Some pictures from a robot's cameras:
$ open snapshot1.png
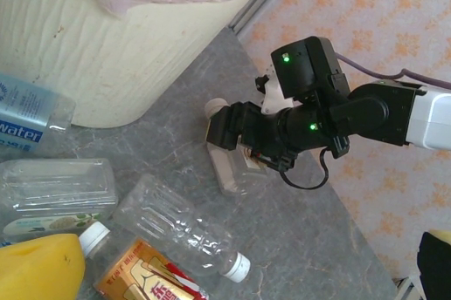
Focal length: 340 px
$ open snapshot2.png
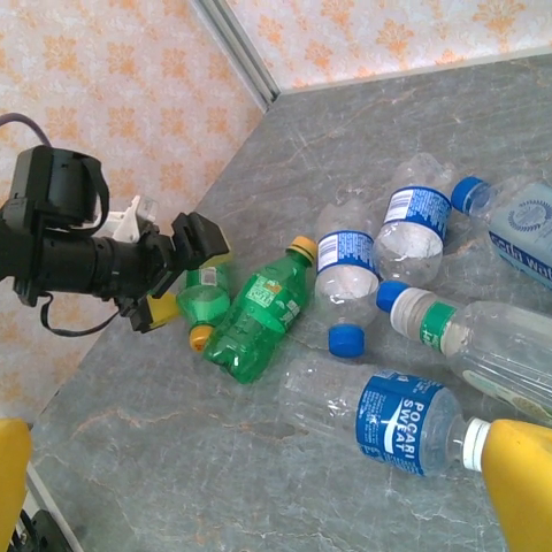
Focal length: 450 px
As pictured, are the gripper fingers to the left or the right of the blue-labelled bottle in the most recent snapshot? Left.
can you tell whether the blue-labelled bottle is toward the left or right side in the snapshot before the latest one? Left.
